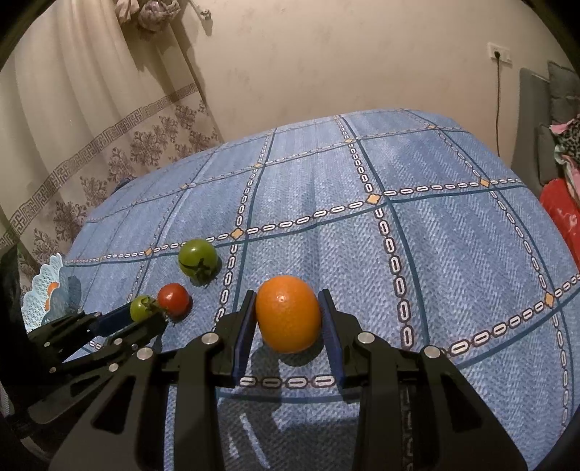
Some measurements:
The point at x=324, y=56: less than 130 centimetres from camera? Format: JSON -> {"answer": true}
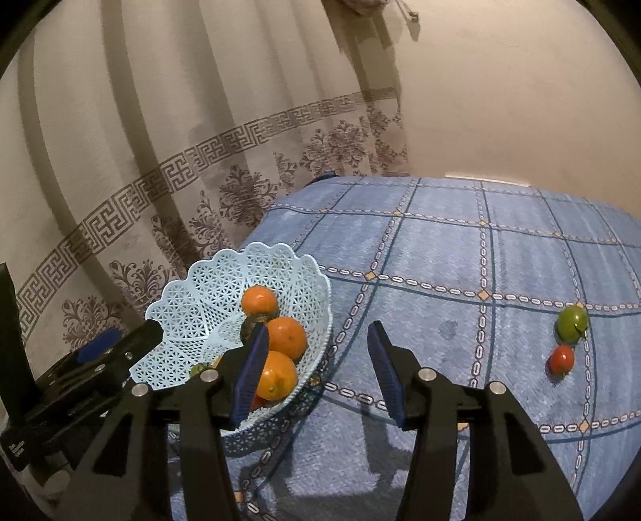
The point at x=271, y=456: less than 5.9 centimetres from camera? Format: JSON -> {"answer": false}
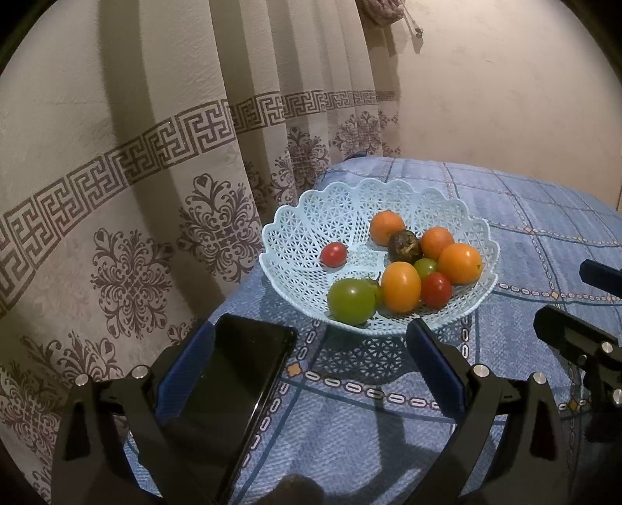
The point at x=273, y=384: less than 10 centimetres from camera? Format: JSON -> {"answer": false}
